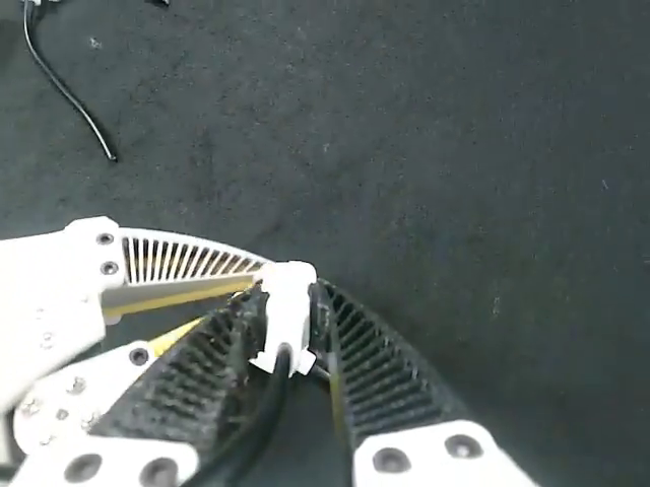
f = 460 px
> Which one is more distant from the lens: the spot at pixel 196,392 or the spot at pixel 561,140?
the spot at pixel 561,140
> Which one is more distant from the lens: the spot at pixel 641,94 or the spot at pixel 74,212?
the spot at pixel 641,94
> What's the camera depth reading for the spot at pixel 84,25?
321 mm
